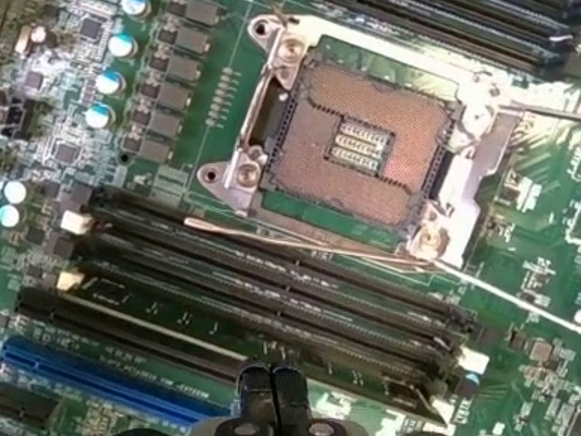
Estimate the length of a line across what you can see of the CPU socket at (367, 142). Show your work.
True size ≈ 8.4 cm
Endpoints: (251, 104), (480, 179)
Apparent size = √((480 − 251)² + (179 − 104)²) = 241 px
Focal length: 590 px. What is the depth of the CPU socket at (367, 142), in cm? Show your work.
Distance = focal length × true size ÷ apparent size = 590 × 8.4 ÷ 241 = 20.6 cm
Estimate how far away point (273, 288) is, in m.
0.217
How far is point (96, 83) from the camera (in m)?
0.216
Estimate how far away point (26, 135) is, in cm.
21.9
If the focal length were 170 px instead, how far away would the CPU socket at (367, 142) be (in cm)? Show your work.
Distance = focal length × true size ÷ apparent size = 170 × 8.4 ÷ 241 = 5.9 cm
